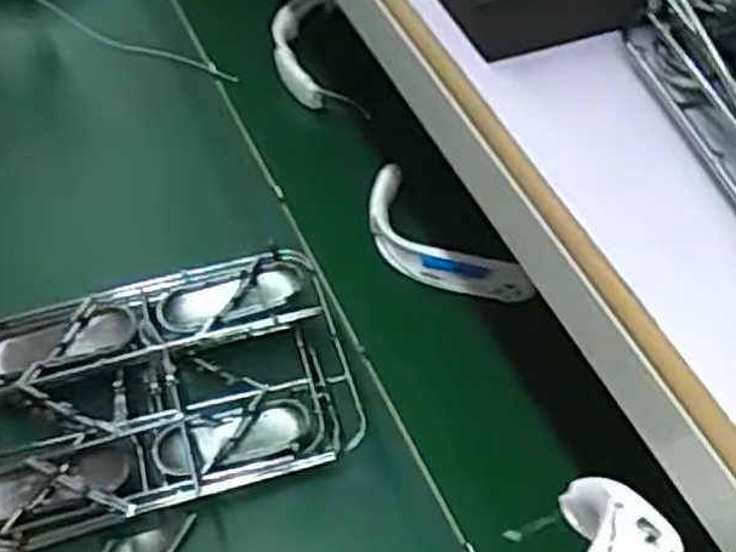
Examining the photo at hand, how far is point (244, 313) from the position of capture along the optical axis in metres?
0.806

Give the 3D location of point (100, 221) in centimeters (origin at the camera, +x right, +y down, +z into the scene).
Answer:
(-39.3, -7.7, 128.7)

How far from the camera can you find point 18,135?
49.28 inches

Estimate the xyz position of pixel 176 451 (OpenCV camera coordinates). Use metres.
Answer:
(-0.173, 0.160, 0.763)

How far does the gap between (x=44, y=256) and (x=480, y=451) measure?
726 millimetres

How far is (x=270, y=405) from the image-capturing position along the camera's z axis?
787 millimetres

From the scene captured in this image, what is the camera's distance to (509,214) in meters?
0.865

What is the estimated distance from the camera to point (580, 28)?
1.483 ft

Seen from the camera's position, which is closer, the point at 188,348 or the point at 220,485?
the point at 220,485

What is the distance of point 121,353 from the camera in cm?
78.9

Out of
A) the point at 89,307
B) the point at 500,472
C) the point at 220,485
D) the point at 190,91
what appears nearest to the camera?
the point at 220,485

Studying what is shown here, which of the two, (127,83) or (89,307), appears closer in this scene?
(89,307)

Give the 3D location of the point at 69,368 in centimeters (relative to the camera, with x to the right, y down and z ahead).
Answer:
(-27.1, 8.6, 78.4)

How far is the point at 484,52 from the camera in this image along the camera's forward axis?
1.487 ft

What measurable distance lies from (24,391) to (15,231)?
0.590m

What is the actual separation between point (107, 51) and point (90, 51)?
2.3 cm

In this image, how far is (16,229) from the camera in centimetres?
129.6

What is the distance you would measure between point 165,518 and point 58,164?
27.18 inches

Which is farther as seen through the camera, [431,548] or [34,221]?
[34,221]

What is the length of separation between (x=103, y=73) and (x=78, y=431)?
1.973 feet

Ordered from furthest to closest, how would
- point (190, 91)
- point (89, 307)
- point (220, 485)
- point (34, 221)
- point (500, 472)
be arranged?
point (34, 221) > point (190, 91) > point (500, 472) > point (89, 307) > point (220, 485)

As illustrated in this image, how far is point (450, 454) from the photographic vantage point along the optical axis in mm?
1019

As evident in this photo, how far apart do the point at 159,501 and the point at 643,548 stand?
489 mm
